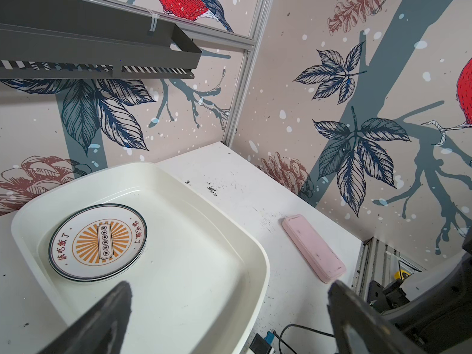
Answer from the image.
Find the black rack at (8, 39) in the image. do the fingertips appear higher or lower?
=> lower
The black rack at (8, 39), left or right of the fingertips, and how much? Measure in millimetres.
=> left 260
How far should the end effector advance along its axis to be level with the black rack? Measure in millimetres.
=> 224
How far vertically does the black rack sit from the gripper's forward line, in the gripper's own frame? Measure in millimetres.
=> up 115
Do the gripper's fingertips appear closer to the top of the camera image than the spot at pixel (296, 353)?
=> yes
